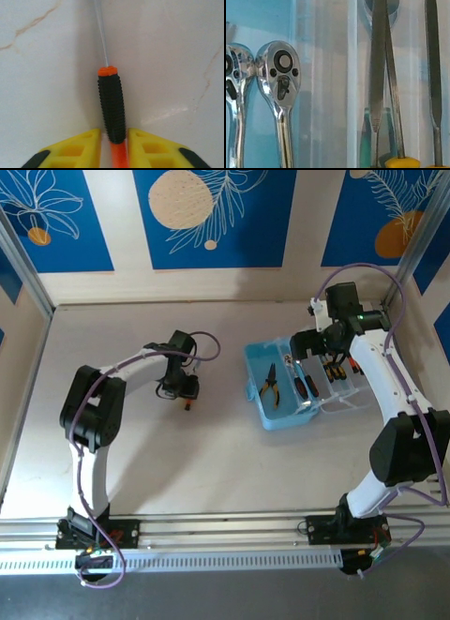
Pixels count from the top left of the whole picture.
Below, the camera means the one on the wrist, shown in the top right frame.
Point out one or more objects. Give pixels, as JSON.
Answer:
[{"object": "clear tray", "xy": [327, 9]}]

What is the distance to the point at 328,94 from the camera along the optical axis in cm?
28.9

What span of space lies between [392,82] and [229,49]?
0.10 m

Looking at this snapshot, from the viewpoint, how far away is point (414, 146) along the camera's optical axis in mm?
184

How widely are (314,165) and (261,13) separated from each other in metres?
0.14

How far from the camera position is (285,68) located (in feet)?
0.64

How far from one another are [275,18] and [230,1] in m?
0.04

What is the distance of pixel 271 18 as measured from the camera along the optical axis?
0.28m

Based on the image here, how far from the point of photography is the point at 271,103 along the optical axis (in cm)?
19.4

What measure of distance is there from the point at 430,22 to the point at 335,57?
0.12m

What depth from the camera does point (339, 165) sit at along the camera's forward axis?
28.6 cm

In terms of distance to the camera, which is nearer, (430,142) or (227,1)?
(430,142)

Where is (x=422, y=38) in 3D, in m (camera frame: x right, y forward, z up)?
(0.048, 0.193, 0.026)

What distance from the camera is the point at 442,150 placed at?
0.18 m

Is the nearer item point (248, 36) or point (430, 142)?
point (430, 142)

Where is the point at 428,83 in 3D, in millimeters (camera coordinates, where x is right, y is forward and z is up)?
(49, 185, 0)

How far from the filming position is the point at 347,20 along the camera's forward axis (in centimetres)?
29.5
